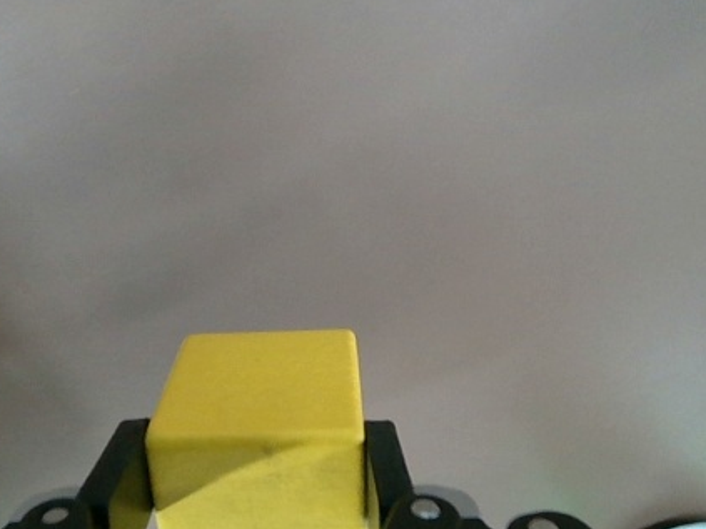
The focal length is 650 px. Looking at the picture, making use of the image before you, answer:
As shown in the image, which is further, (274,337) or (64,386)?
(64,386)

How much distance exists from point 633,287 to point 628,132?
0.408 feet

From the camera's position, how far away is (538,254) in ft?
1.57

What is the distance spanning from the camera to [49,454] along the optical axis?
1.776 feet

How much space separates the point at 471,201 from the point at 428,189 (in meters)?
0.03

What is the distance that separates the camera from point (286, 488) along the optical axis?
14.3 cm

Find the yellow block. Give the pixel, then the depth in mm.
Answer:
(259, 473), 141 mm

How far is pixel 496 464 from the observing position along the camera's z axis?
1.904ft

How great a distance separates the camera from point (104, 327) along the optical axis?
483mm

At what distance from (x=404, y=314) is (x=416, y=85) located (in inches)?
6.86

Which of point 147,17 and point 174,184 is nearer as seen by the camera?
point 147,17

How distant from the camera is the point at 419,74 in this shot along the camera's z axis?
40.7 centimetres

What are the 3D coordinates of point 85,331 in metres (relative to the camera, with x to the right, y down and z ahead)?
(-0.205, 0.051, 0.483)

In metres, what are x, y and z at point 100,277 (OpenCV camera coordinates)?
(-0.185, 0.010, 0.461)

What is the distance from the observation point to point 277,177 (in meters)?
0.43

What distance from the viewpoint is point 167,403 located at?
6.02 inches

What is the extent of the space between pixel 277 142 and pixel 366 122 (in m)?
0.06

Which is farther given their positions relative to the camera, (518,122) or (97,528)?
(518,122)
